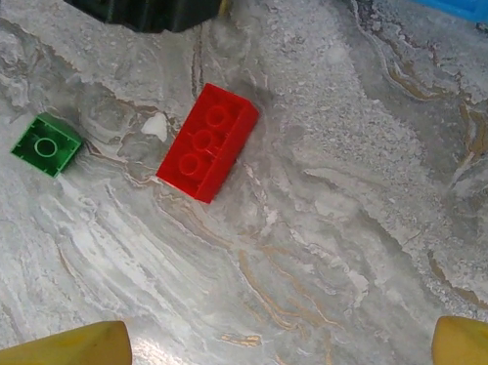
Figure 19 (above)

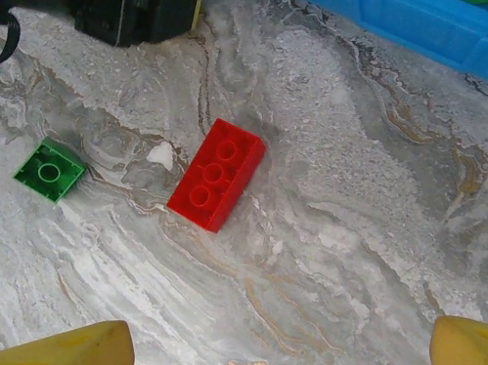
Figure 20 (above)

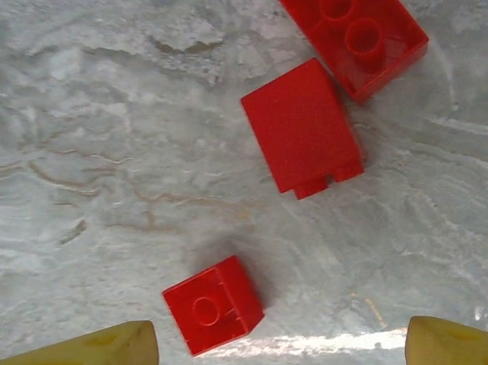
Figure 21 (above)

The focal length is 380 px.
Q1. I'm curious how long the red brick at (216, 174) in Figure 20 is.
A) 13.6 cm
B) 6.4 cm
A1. B

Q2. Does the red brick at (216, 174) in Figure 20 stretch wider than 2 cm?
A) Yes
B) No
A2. A

